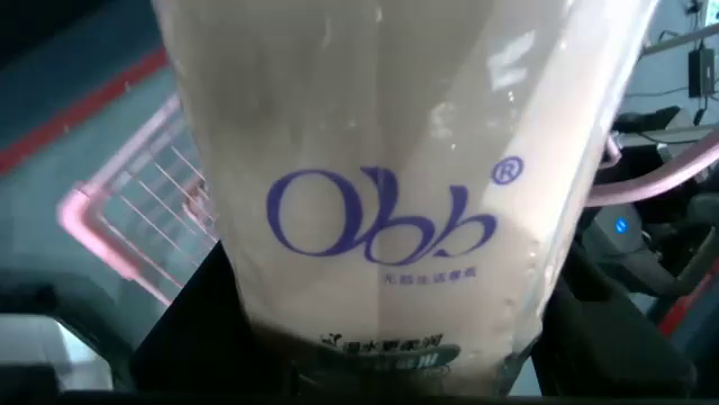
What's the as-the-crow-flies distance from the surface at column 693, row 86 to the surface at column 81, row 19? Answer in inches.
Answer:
77.7 in
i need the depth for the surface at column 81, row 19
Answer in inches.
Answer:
30.8 in
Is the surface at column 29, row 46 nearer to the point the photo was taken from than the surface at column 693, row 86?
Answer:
yes
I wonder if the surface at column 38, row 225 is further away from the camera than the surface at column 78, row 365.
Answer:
yes
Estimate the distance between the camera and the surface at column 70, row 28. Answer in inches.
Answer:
30.6 in
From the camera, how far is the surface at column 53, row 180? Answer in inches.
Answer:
34.5 in
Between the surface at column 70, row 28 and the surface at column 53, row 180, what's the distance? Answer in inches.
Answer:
13.7 in
